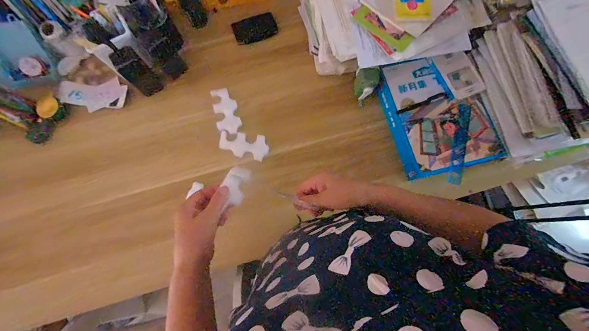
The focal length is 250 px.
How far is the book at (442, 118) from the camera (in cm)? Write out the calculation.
Edge pixels: (415, 59), (458, 183)
Actual span ≈ 33.3 cm
Apparent span = √((458 − 415)² + (183 − 59)²) = 131 px
Depth = focal length × actual span / apparent span = 250 × 33.3 / 131 = 63.5 cm
